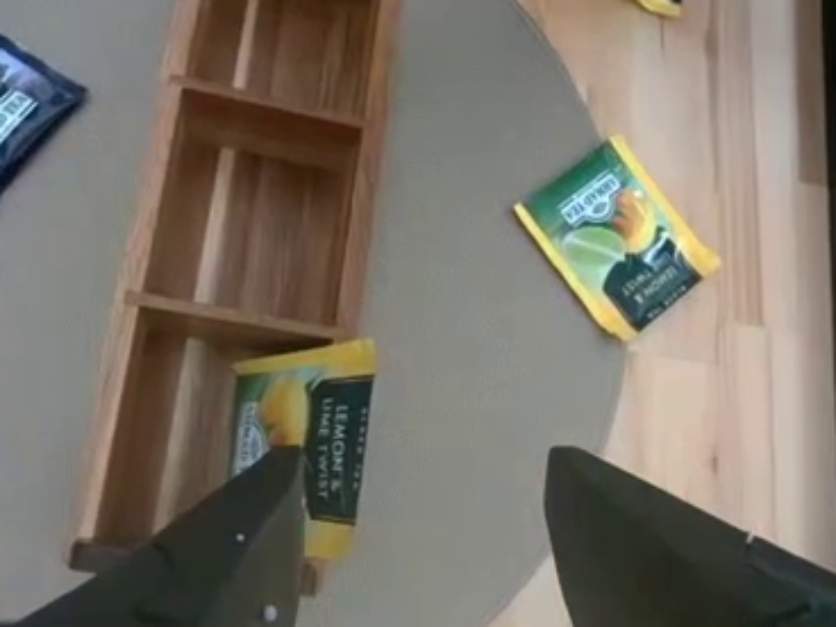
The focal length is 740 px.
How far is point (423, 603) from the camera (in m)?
0.284
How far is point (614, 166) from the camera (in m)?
0.330
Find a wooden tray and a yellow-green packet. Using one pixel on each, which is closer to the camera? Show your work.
Wooden tray: at (241, 280), depth ≈ 28.4 cm
Yellow-green packet: at (614, 237), depth ≈ 32.3 cm
Comparison: 28.4 < 32.3
Closer to the camera: wooden tray
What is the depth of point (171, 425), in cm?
26.8
